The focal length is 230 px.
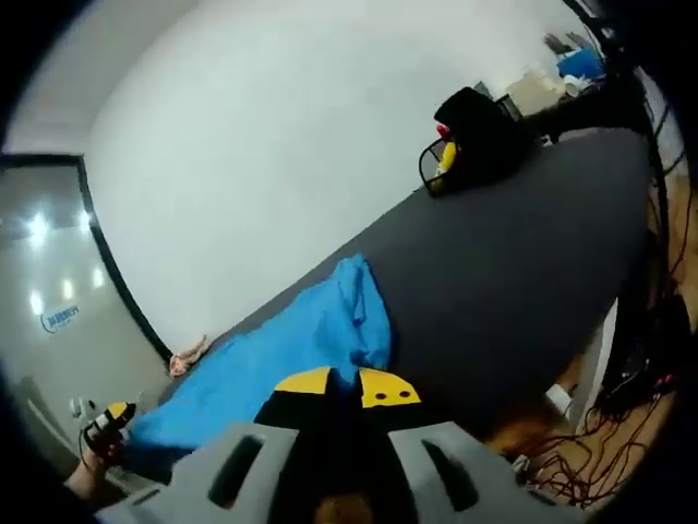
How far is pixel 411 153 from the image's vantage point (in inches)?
26.64

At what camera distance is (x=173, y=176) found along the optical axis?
2.181 ft

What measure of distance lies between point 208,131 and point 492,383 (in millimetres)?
961

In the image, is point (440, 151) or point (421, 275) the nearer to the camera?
point (421, 275)

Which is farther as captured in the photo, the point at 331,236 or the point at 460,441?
the point at 331,236

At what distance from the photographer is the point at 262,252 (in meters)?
0.74

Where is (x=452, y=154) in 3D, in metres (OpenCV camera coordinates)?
(0.190, -0.195, 0.356)

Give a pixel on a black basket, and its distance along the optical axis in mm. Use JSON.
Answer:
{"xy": [470, 137], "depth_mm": 291}

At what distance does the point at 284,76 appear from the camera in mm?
602

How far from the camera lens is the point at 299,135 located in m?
0.66

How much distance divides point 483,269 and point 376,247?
0.27 metres

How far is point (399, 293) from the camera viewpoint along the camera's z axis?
0.660 feet

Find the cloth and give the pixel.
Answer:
(283, 344)

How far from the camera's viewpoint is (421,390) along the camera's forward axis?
9.4cm

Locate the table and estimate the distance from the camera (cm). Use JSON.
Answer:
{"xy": [502, 251], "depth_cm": 14.0}

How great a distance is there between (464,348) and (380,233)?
418mm

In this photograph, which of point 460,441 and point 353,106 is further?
point 353,106

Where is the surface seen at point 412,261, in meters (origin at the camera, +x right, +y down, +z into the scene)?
(0.070, 0.000, 0.243)

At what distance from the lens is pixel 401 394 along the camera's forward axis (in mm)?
81

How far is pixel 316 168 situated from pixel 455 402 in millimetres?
717
